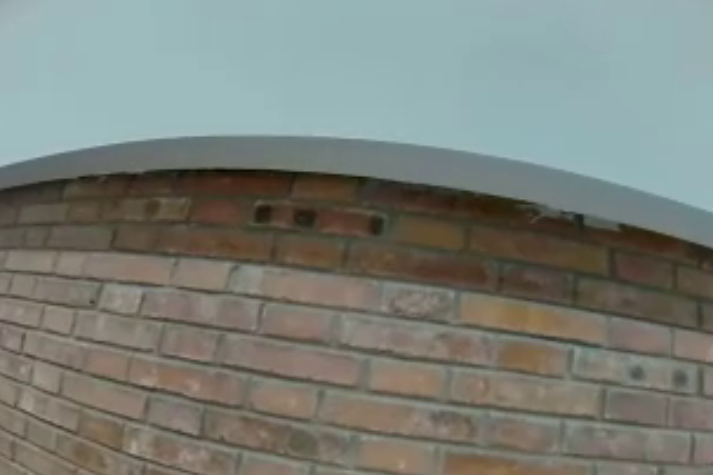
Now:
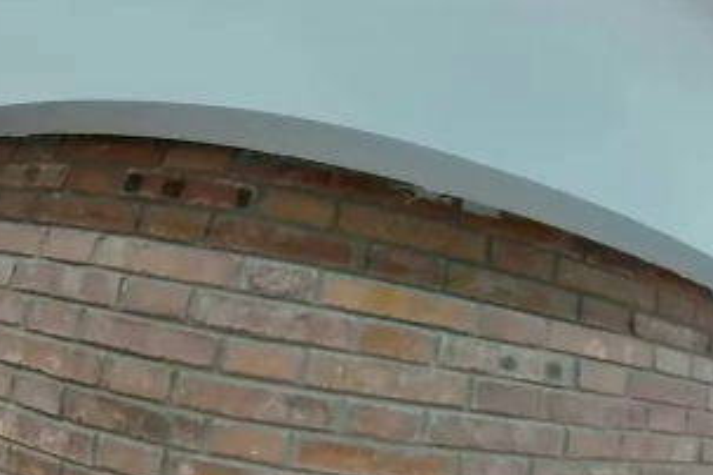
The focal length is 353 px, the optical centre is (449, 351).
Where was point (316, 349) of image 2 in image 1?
[457, 366]
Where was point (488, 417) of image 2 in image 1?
[620, 426]
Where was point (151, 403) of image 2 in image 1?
[298, 421]
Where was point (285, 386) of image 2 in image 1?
[430, 402]
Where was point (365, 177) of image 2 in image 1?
[490, 199]
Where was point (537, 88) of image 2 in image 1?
[650, 103]
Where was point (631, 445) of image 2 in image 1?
out of view
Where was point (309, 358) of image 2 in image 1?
[451, 375]
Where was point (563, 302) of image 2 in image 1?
[684, 309]
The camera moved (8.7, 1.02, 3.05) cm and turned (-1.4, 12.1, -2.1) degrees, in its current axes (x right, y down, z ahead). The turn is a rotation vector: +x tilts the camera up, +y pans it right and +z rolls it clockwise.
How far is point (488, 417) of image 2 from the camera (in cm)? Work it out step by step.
In image 1: (620, 426)
Lens distortion: too large to triangulate
Depth ≈ 52.3 cm
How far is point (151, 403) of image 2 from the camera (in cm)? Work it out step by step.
In image 1: (298, 421)
Lens distortion: too large to triangulate
Depth ≈ 39.9 cm
